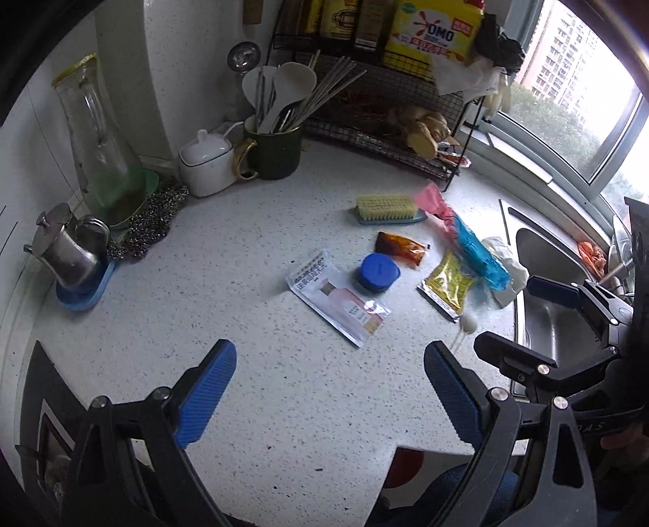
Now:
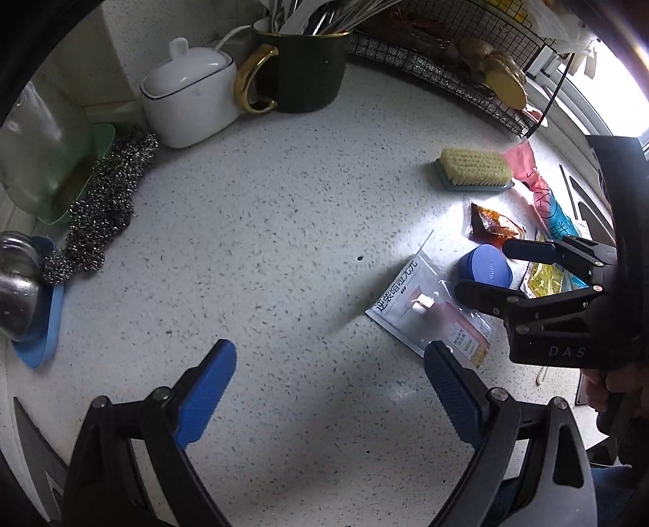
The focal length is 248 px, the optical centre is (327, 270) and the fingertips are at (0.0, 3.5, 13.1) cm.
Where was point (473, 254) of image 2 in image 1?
[366, 259]
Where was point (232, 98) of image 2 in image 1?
[231, 169]
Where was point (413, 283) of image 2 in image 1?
[323, 276]
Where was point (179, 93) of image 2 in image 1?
[202, 165]
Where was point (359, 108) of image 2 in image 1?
[312, 175]
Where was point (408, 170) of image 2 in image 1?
[334, 214]
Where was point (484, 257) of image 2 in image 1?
[374, 261]
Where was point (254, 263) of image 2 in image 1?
[234, 260]
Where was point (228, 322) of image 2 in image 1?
[216, 288]
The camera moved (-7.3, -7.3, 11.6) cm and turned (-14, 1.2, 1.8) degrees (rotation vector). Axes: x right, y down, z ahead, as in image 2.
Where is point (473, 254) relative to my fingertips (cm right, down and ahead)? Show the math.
Match in image 1: (366, 259)
Lens distortion: too large to triangulate
Estimated depth ≈ 16.3 cm
Right of the camera ≈ 11.0 cm
Down from the camera ≈ -1.2 cm
Offset = (right, down, depth) − fingertips = (11.0, -1.2, 16.3) − (0.0, 3.5, 13.1) = (11.0, -4.7, 3.2) cm
Between the fingers? no
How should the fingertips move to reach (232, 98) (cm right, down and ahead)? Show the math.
Match in image 1: (231, 169)
Lens distortion: large, but it mostly cancels out here
With the camera's turn undone = (231, 169) rotated by (14, -1.2, -1.8) degrees = (206, 91)
Shift in x = 206 − 232 = -26 px
Pixels from centre = 206 − 327 = -121 px
Depth = (focal length × move right − pixels from centre × move ahead) ÷ shift = (248 × (-7.3) − (-121) × 11.6) ÷ (-26) = (-1810.4 − (-1403.6)) ÷ (-26) = -406.8 ÷ (-26) = 15.6 cm
Right of the camera ≈ -7.8 cm
Down from the camera ≈ -14.0 cm
Offset = (right, down, depth) − fingertips = (-7.8, -14.0, 15.6) − (0.0, 3.5, 13.1) = (-7.8, -17.5, 2.5) cm
Between the fingers? no
